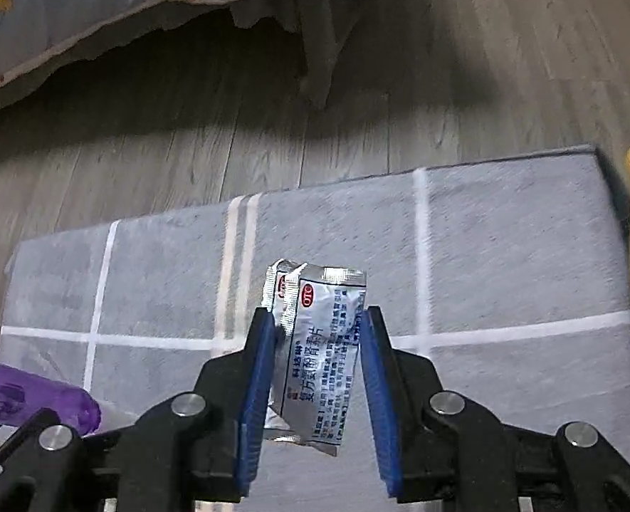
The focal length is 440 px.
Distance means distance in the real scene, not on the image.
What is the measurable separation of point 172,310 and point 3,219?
0.76 metres

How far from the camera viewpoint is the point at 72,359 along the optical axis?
1.032 ft

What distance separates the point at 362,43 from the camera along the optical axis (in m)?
0.65

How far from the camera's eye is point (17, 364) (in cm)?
32.9

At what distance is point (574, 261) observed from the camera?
22.6 cm

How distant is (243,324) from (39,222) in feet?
2.21

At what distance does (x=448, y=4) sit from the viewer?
2.064 feet

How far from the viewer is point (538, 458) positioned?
2.79 inches

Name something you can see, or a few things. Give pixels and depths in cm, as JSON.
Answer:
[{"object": "silver foil sachet", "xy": [315, 349], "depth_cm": 12.6}, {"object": "wood floor", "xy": [465, 51], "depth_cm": 58.5}, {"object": "rug", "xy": [502, 265], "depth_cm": 24.1}]

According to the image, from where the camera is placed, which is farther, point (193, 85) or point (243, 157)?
point (193, 85)

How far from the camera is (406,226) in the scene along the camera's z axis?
0.27m

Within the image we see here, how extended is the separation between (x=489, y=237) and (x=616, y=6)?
655 millimetres

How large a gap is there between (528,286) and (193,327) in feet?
0.71

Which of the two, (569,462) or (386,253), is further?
(386,253)

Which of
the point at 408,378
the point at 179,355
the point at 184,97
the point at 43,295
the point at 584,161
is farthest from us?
the point at 184,97

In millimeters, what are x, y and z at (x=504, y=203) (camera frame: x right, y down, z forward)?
(117, -31, 252)

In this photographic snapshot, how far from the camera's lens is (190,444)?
73 millimetres

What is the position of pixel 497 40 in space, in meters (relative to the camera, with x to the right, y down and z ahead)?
(0.284, -0.329, 0.577)
